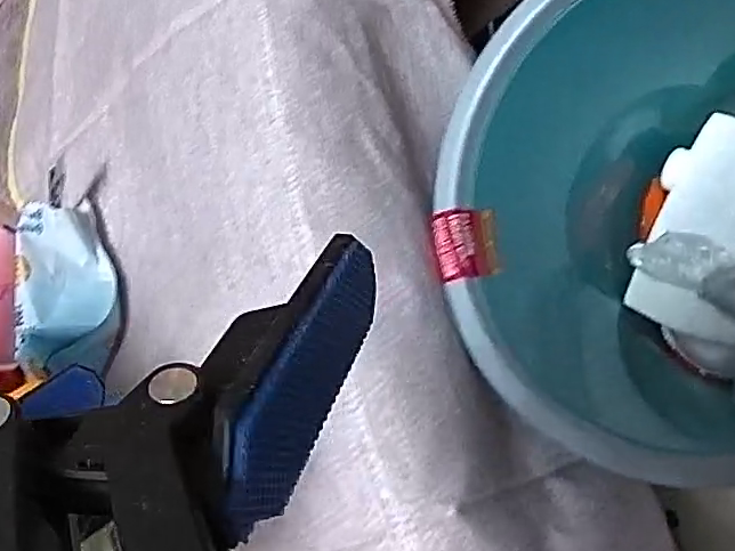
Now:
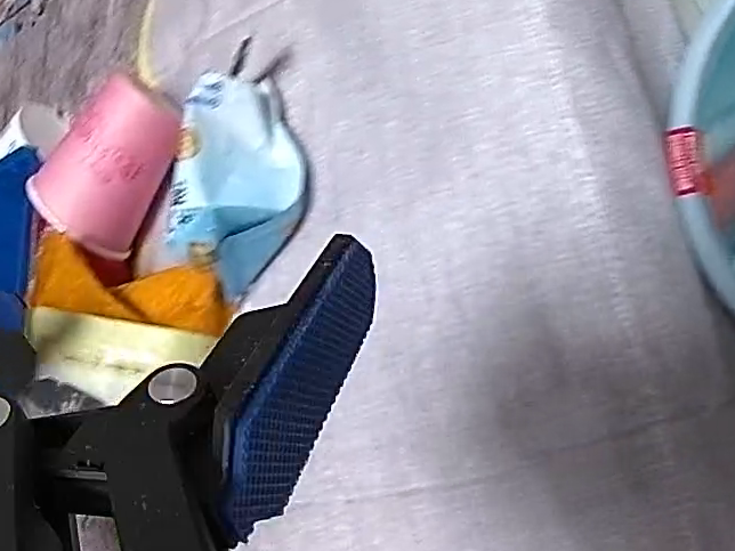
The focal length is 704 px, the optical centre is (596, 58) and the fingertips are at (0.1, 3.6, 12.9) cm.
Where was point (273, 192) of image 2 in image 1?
[94, 307]
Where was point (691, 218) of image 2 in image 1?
[459, 305]
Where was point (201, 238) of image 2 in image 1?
[34, 357]
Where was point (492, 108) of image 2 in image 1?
[240, 220]
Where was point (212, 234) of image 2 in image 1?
[40, 353]
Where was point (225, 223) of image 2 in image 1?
[48, 342]
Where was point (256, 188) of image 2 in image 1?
[79, 305]
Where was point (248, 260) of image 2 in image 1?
[82, 369]
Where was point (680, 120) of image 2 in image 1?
[444, 202]
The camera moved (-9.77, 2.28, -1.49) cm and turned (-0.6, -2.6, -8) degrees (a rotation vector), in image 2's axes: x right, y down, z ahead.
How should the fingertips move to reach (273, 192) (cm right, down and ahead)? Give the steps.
Same point in image 1: (94, 307)
Lens distortion: too large to triangulate
Depth ≈ 27.5 cm
Right of the camera ≈ -13.8 cm
Down from the camera ≈ 5.7 cm
Offset = (right, down, depth) − fingertips = (-13.8, 5.7, 27.5) − (0.1, 3.6, 12.9) = (-13.9, 2.1, 14.6) cm
Between the fingers? no
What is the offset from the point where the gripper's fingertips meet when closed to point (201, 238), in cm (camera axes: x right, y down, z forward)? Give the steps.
Same point in image 1: (34, 357)
Lens distortion: too large to triangulate
Depth ≈ 24.7 cm
Right of the camera ≈ -16.0 cm
Down from the camera ≈ 7.3 cm
Offset = (right, down, depth) − fingertips = (-16.0, 7.3, 24.7) − (0.1, 3.6, 12.9) = (-16.1, 3.7, 11.8) cm
Between the fingers? no
